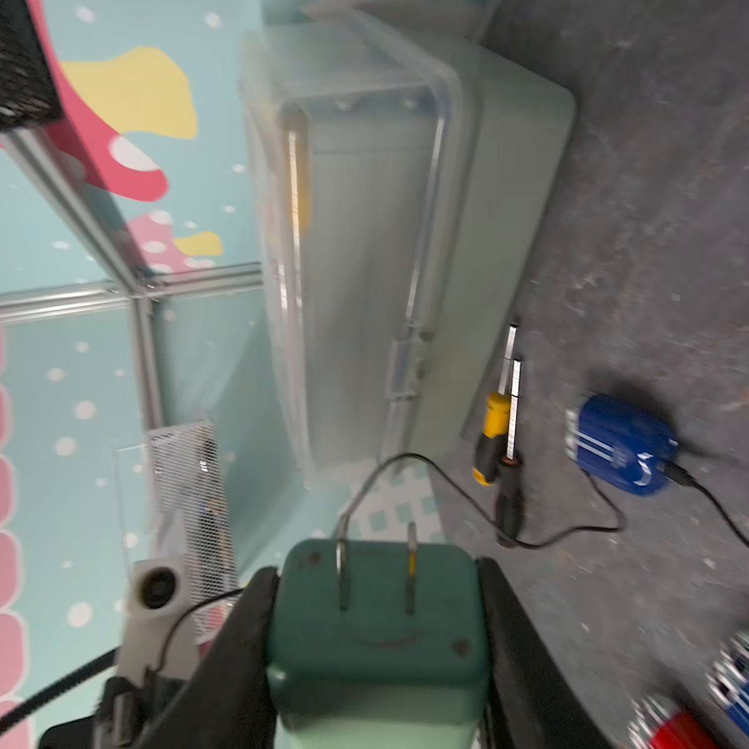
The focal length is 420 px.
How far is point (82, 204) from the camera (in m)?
0.485
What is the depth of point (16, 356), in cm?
67.7
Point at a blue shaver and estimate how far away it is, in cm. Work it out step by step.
Position in the image: (619, 440)
Edge pixels: (601, 478), (636, 407)
Apparent size = √((636 − 601)² + (478 − 407)²) = 79 px
Real size ≈ 5.2 cm
Depth = focal length × real size / apparent size = 420 × 5.2 / 79 = 27.6 cm
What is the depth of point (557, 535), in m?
0.406
